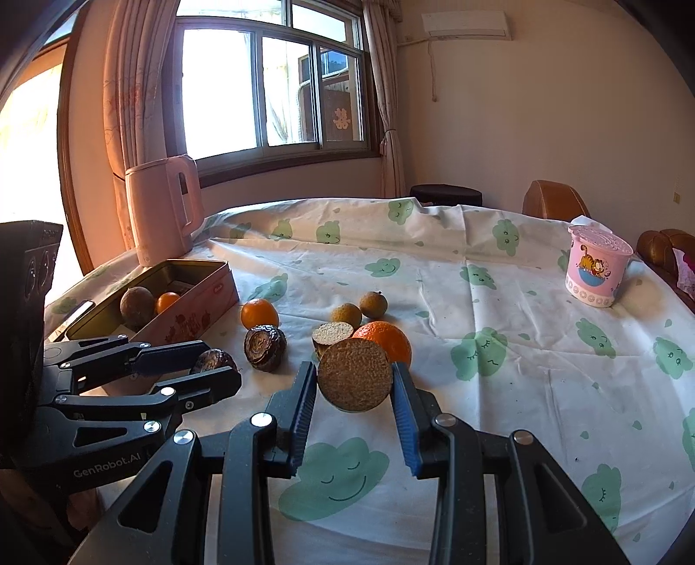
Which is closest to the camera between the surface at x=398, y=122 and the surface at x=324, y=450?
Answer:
the surface at x=324, y=450
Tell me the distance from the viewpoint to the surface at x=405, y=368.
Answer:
The camera is 110 mm from the surface at x=405, y=368.
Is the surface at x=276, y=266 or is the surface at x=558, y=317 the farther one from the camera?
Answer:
The surface at x=276, y=266.
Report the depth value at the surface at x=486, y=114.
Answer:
That's 1668 mm.
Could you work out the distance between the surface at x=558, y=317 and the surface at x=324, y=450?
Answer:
About 269 mm.
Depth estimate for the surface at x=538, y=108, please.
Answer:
Around 1353 mm.
